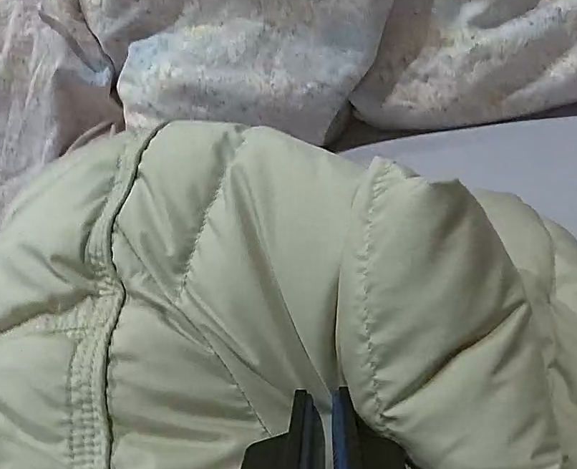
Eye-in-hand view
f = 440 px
Estimate how far from the lens the jacket at x=200, y=289 is. In metres, please.
Answer: The jacket at x=200, y=289 sits about 0.123m away.
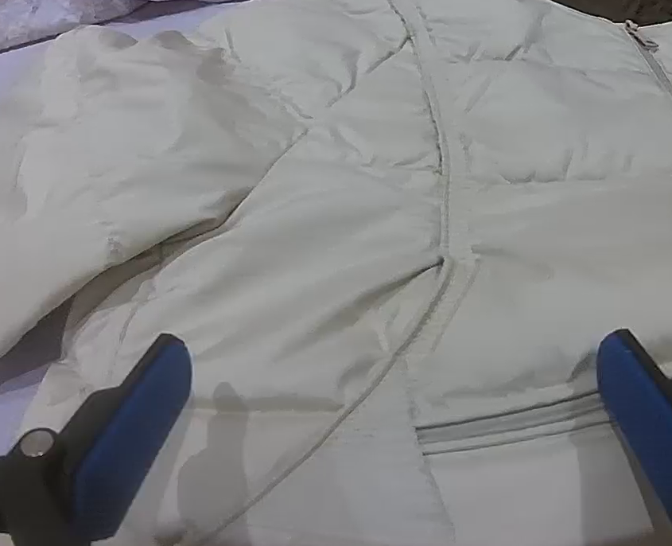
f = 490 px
Estimate how far from the lens the jacket at x=479, y=201 is. In metres, please.
Answer: The jacket at x=479, y=201 sits about 0.183m away.
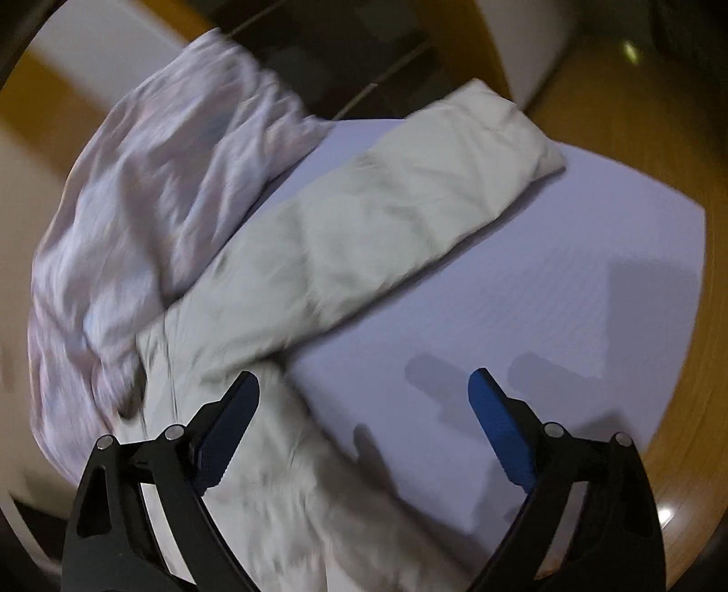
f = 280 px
Estimate how far from the lens the spot at pixel x=547, y=176 is. In metres, please.
Answer: The spot at pixel x=547, y=176 sits about 0.147m away.
